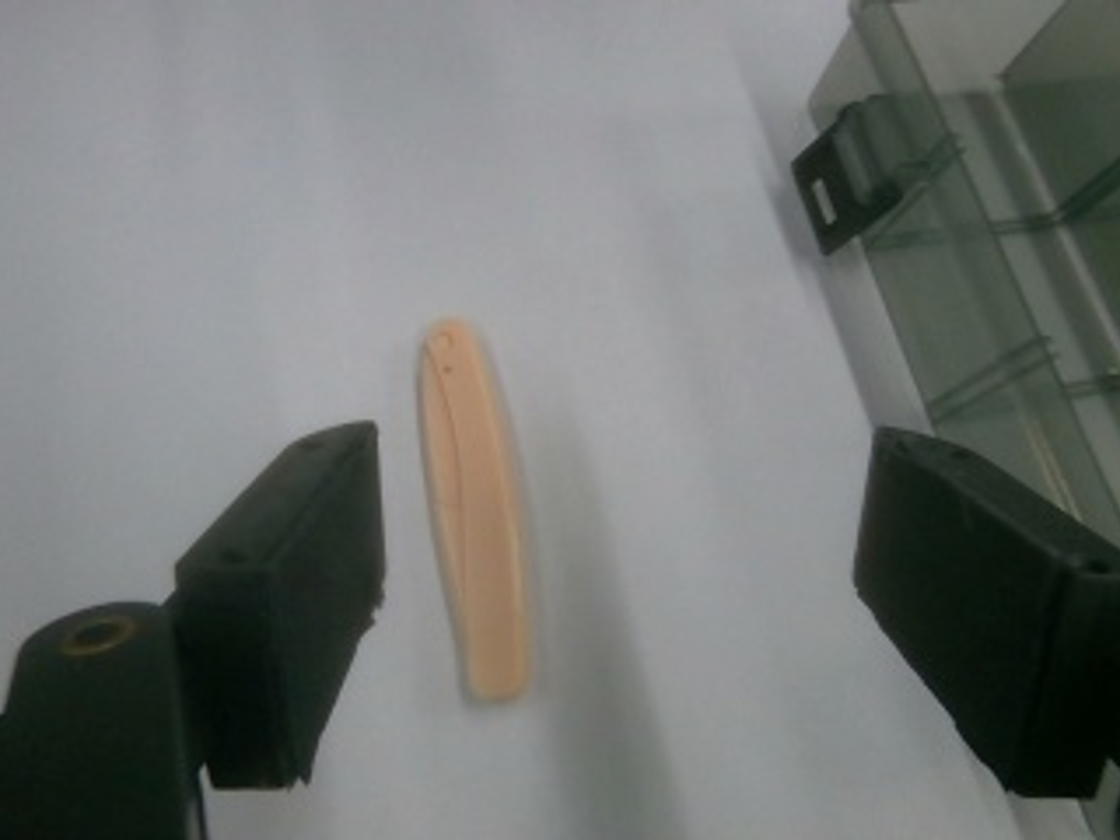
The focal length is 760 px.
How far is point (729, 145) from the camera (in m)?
0.206
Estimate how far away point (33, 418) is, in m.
0.160
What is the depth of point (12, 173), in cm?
17.7
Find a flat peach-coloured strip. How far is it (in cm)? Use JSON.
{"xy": [477, 526], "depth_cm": 15.7}
